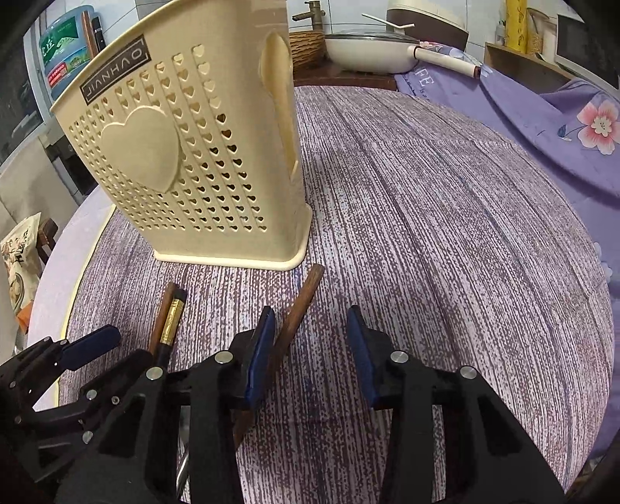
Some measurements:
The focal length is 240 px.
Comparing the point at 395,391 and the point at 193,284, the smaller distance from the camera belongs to the point at 395,391.
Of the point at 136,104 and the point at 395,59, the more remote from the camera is the point at 395,59.
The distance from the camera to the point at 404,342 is 4.6 inches.
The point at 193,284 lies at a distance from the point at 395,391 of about 5.7 inches.
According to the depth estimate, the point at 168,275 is 6.4 inches from the camera.
